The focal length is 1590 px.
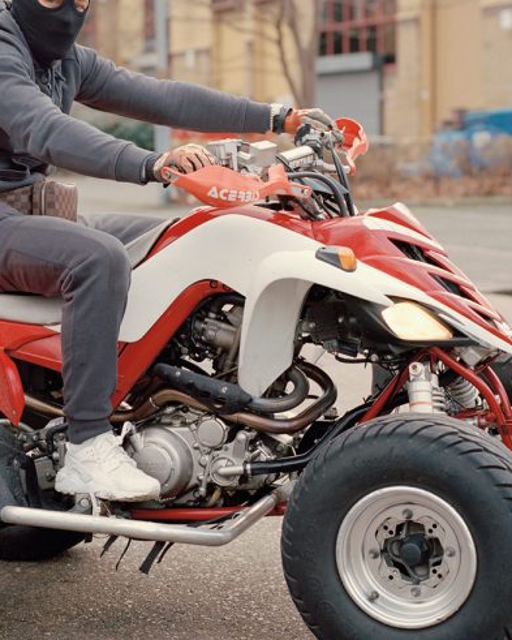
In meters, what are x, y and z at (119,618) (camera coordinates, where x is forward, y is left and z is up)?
(4.62, 0.40, -0.87)

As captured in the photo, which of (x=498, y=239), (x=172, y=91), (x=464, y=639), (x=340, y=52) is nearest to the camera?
(x=464, y=639)

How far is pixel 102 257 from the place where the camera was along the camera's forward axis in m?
4.26

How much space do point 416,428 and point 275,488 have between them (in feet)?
1.77

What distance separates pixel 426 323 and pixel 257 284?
1.47 feet

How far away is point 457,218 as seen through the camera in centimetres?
2174

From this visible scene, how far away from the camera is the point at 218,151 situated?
162 inches

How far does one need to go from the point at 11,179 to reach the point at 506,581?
1849 mm

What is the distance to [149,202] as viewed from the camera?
27.5 meters

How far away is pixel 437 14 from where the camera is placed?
41.5 m

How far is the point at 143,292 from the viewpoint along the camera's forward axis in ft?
14.3

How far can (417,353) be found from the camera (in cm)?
427

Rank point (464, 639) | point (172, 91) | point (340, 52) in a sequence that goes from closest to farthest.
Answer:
point (464, 639) → point (172, 91) → point (340, 52)

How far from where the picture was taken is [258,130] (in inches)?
194

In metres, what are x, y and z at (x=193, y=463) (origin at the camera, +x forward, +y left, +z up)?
(4.36, 0.17, -0.39)

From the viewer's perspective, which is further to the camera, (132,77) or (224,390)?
(132,77)

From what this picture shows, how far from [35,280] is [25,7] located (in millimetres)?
822

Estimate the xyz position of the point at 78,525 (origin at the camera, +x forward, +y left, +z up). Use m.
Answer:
(4.26, 0.48, -0.55)

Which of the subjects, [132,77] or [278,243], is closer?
[278,243]

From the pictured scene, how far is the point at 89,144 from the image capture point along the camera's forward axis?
4153 mm

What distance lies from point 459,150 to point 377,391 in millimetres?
22221

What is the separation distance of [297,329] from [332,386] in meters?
0.21

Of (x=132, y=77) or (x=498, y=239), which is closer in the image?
(x=132, y=77)
